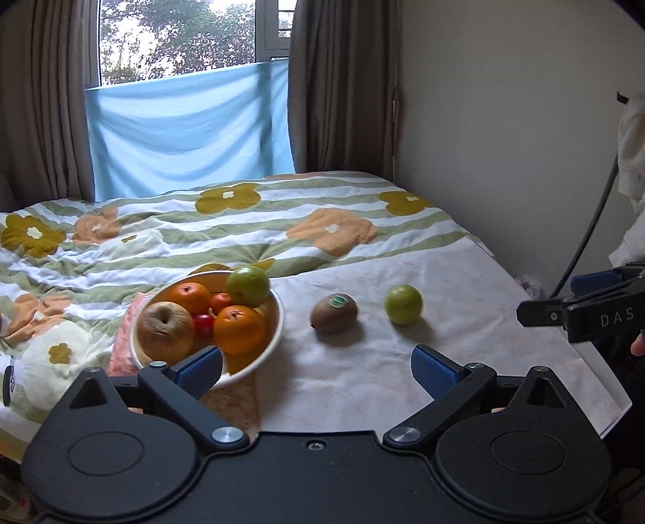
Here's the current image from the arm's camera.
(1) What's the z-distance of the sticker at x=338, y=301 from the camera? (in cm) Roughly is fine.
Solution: Roughly 37 cm
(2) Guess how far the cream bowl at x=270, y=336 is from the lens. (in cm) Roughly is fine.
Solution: Roughly 34 cm
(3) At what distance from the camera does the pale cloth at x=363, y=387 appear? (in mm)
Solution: Roughly 312 mm
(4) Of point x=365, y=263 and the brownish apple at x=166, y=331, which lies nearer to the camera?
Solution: The brownish apple at x=166, y=331
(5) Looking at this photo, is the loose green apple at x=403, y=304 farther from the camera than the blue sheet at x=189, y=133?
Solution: No
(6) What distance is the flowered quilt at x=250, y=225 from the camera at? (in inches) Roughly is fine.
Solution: Roughly 38 in
